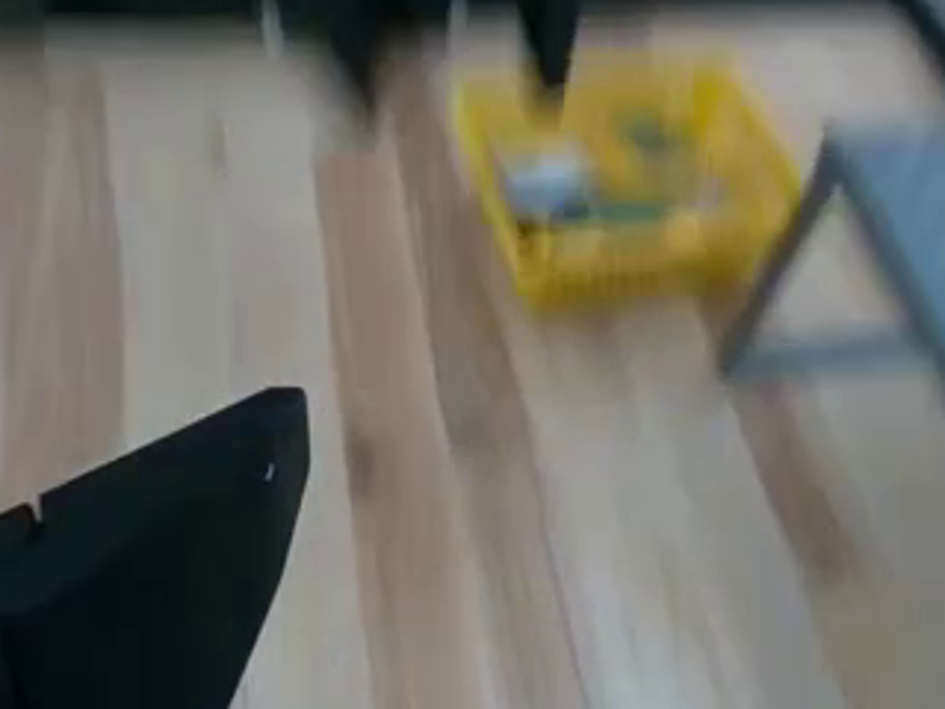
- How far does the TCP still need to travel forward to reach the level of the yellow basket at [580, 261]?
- 0.304 m in the pointing direction.
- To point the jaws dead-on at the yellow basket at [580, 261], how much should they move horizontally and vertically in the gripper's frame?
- Move the gripper 0.006 m left and 0.093 m down.
